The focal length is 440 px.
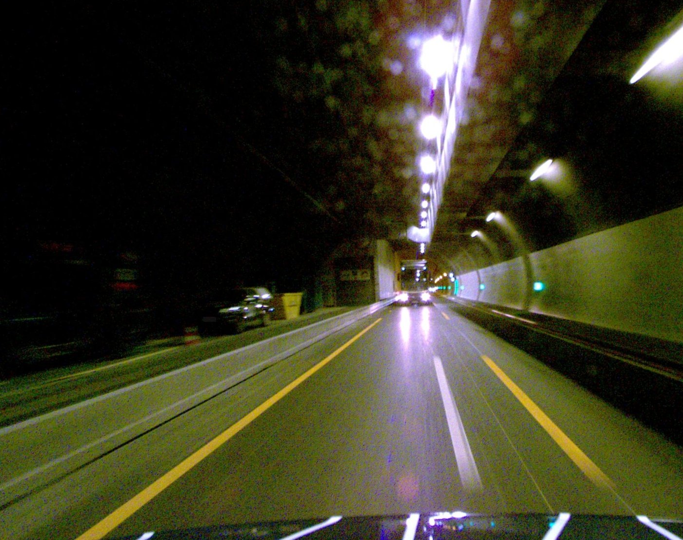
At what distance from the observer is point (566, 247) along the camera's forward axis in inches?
636

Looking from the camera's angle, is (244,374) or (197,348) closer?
(244,374)

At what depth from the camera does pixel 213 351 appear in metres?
13.8

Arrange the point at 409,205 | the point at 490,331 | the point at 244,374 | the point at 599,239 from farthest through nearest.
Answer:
the point at 409,205 → the point at 490,331 → the point at 599,239 → the point at 244,374

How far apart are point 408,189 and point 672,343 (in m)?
21.0

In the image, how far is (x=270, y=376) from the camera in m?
9.18

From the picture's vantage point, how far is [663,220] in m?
9.36

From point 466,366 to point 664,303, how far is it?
541 cm

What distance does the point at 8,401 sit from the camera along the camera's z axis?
8.40 meters

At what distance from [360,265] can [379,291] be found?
339 cm

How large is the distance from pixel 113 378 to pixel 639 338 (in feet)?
40.3

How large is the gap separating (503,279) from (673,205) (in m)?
22.0

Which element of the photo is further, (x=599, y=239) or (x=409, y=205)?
(x=409, y=205)

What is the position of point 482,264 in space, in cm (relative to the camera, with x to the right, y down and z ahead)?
(1268, -52, 3831)

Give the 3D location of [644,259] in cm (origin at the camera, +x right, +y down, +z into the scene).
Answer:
(790, -31, 1048)

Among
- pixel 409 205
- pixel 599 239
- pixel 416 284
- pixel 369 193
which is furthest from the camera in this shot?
pixel 416 284

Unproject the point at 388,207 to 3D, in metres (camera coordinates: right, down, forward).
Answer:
(3.89, -5.00, 35.79)

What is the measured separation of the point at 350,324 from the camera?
64.8ft

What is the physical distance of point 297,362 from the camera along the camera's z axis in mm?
10751

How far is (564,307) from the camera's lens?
54.3 ft

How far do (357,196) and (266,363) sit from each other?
22898 mm

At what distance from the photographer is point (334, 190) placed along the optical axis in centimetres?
2781

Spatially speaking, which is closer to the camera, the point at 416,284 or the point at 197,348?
the point at 197,348
